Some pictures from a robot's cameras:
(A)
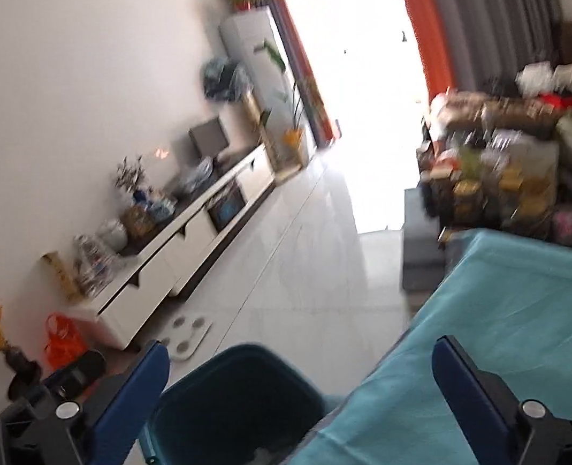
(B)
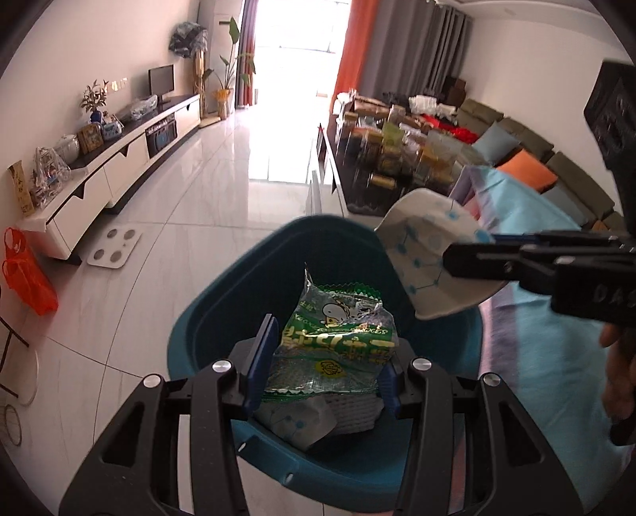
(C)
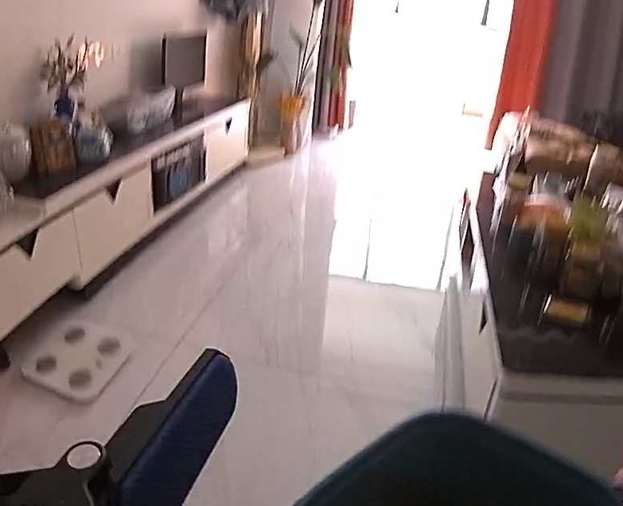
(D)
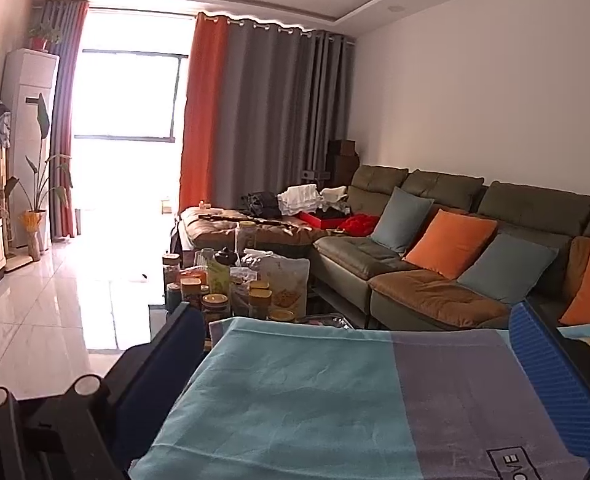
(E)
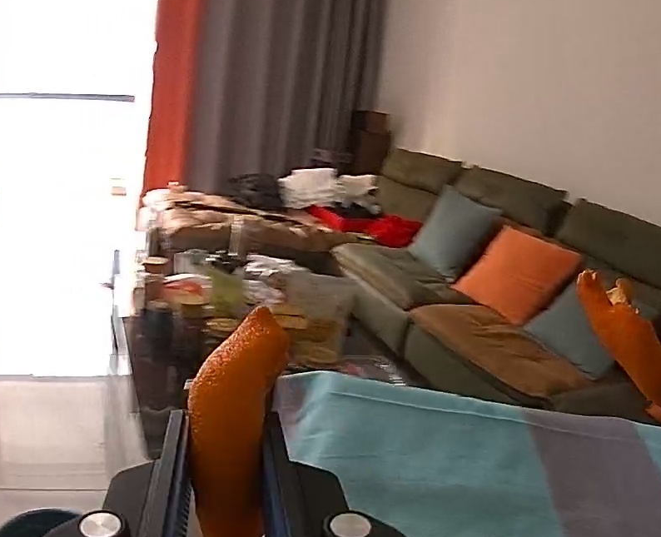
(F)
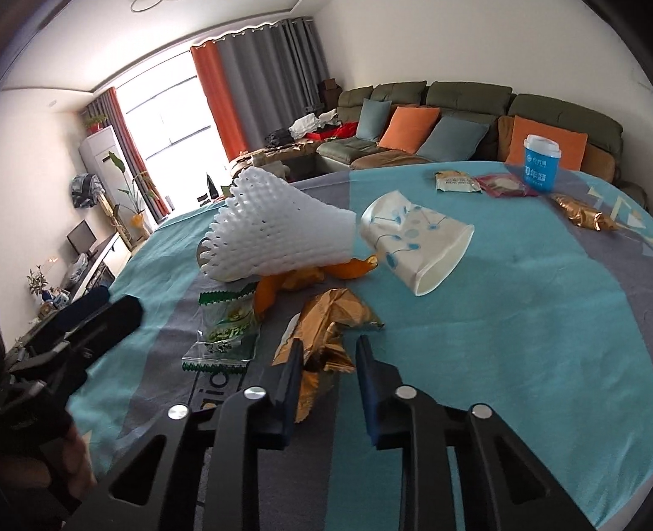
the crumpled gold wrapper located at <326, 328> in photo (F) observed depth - 0.12m
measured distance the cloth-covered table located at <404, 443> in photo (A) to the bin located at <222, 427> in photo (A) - 0.32m
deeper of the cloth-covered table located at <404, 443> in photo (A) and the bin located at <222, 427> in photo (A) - The bin
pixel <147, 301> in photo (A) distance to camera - 1.52m
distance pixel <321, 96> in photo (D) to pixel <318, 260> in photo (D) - 2.17m
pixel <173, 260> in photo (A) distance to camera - 1.73m
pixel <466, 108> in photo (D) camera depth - 2.36m
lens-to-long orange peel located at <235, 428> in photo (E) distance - 0.10m
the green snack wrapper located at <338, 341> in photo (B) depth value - 0.09m
